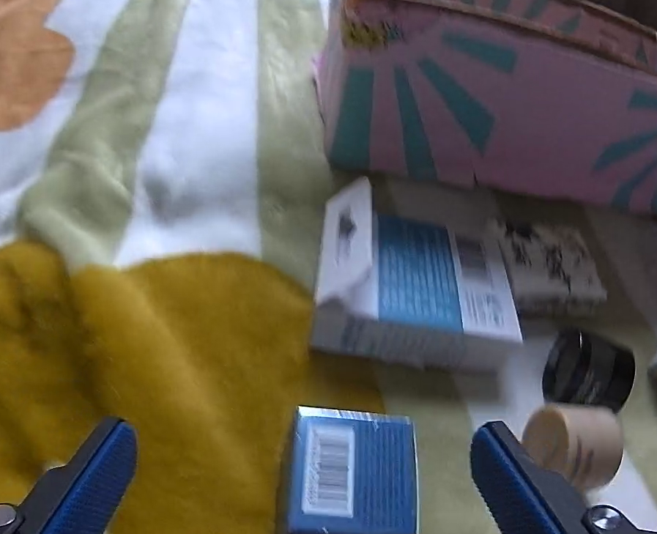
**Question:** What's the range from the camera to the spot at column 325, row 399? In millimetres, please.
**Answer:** 167 millimetres

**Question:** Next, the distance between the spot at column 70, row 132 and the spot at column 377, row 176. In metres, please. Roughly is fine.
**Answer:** 0.19 metres

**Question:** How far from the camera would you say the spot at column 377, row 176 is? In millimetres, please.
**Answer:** 262 millimetres

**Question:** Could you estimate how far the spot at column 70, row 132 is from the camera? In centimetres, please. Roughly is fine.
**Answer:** 24 centimetres

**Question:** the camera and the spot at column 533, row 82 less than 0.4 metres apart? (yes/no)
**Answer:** yes

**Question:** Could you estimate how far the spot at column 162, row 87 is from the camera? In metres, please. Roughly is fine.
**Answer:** 0.27 metres

